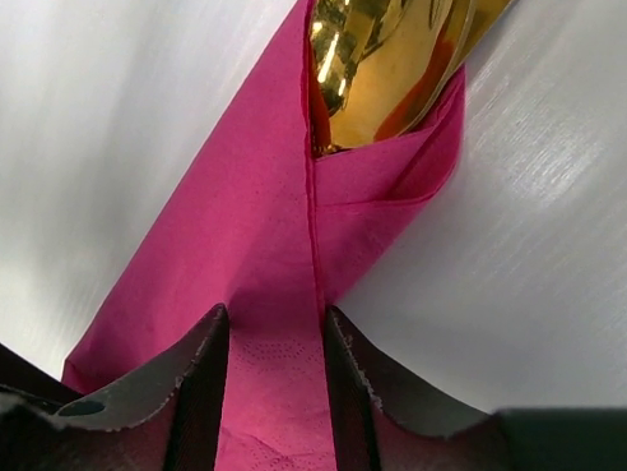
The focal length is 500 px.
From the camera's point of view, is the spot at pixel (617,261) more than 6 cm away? yes
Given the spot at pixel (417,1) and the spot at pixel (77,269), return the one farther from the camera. spot at pixel (77,269)
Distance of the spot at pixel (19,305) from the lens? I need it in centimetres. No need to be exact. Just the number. 25
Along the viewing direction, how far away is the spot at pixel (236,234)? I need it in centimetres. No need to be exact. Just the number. 14
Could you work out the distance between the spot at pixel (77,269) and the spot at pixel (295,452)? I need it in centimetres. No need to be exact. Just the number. 13
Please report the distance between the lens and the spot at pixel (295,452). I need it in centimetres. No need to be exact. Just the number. 16
